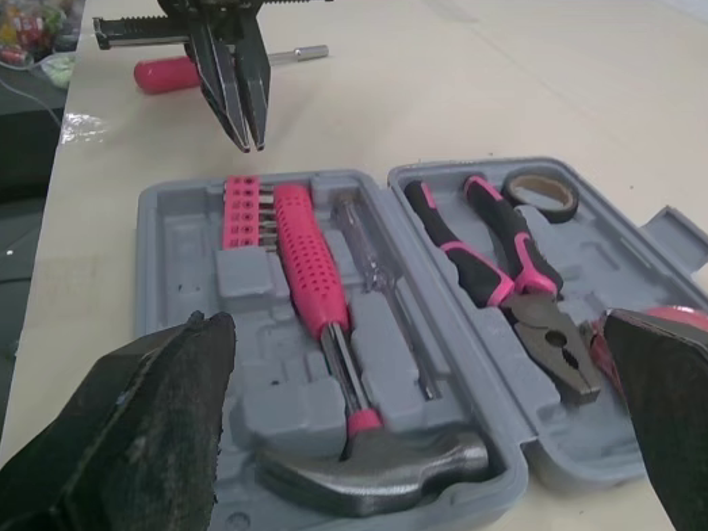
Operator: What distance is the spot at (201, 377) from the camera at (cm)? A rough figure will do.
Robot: 8 cm
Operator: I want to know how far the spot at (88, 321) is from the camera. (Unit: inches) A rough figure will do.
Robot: 9 in
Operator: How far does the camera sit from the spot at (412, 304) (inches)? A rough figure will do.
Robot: 9 in
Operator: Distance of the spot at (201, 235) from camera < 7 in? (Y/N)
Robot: N
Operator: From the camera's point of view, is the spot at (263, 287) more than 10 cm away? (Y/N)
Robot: Y
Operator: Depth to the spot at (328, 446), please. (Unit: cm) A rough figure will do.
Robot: 18 cm
